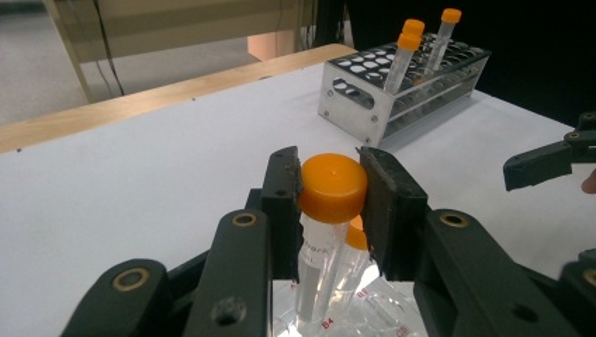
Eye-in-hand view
[request] At what distance from the camera does the surface at (361,188) appear in inches? Roughly is fine.
[reply] 4 inches
[request] Is the surface at (325,84) more remote from the camera than the surface at (141,163)?
[reply] yes
[request] Which is nearest the camera out of the surface at (553,145) and the surface at (423,101)?
[reply] the surface at (553,145)
[request] Quick one: depth of the surface at (101,20) in inches? Roughly is fine.
[reply] 48 inches
[request] In this picture, how far from the camera is the surface at (436,159) in inches? Roughly is fine.
[reply] 14 inches
[request] How far are the surface at (325,84) and the surface at (553,145) from each other in inches? Roughly is fine.
[reply] 10 inches
